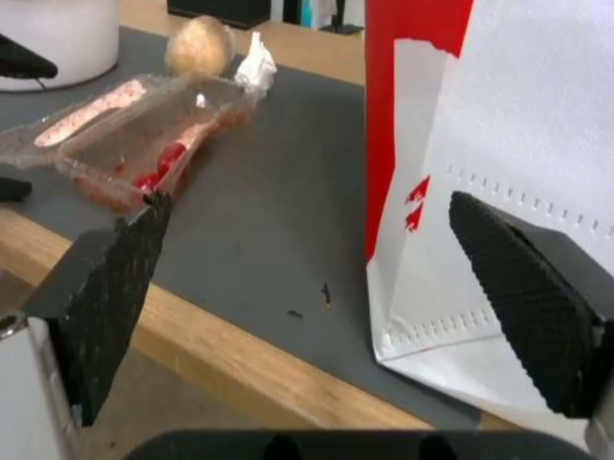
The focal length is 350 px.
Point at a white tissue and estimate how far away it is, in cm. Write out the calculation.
Location: (255, 72)
Opposite edges: (245, 57), (276, 70)
Apparent size = sqrt((276 - 245)**2 + (70 - 57)**2) = 34 px
True size ~ 4.7 cm
Depth = focal length * true size / apparent size = 350 * 4.7 / 34 = 48.4 cm
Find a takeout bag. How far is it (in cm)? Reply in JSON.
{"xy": [497, 47], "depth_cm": 13.9}
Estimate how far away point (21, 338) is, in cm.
6.5
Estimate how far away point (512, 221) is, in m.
0.100
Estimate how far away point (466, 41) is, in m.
0.145
